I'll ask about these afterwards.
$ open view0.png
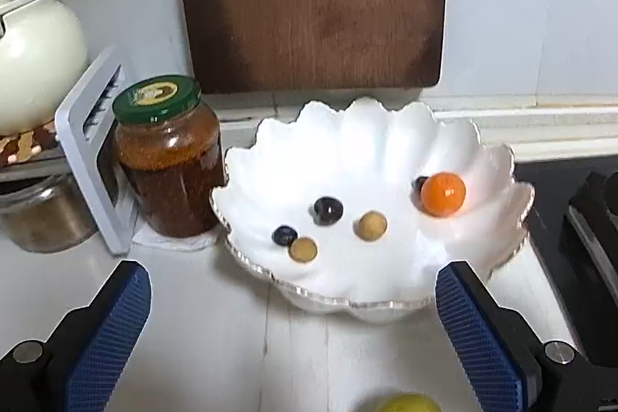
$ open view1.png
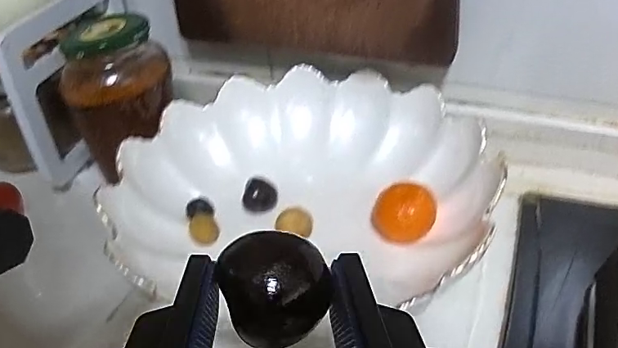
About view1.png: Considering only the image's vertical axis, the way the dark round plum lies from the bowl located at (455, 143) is down.
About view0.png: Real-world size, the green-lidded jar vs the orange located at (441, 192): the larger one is the green-lidded jar.
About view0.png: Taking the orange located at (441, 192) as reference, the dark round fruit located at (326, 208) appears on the left side in the photo.
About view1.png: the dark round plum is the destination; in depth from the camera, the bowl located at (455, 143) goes closer
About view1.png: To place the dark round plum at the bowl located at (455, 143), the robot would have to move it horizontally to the right in the image.
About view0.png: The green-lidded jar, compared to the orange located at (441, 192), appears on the left side in the image.
